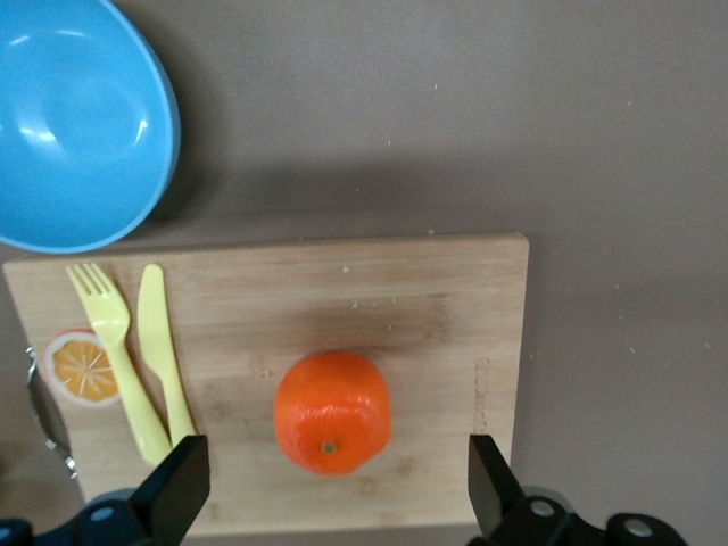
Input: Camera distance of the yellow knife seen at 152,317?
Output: 0.283 m
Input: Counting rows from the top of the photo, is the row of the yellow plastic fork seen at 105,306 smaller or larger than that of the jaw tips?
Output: Smaller
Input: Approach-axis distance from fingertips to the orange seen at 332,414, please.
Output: 0.087 m
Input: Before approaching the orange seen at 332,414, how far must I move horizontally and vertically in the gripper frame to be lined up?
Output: 0.010 m to the left and 0.024 m down
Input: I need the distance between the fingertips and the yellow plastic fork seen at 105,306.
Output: 0.198 m
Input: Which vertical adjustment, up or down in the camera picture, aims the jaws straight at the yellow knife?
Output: Up
